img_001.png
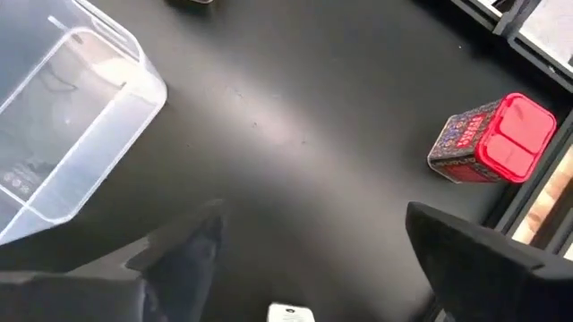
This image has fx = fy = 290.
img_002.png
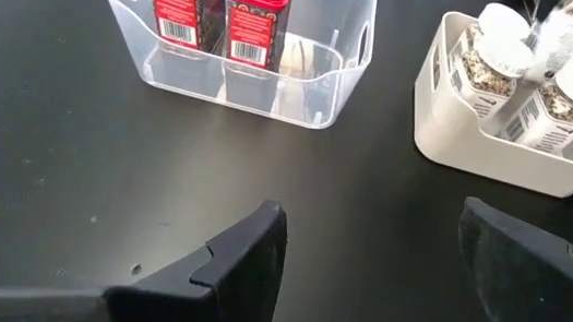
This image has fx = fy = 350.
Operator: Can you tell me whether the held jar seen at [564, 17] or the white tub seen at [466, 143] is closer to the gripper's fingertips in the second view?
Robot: white tub
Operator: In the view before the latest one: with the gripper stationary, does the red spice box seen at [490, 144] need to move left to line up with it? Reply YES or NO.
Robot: YES.
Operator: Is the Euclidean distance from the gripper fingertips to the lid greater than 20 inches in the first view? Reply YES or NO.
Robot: NO.
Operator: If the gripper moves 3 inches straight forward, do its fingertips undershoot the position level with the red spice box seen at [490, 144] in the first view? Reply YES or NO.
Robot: YES.
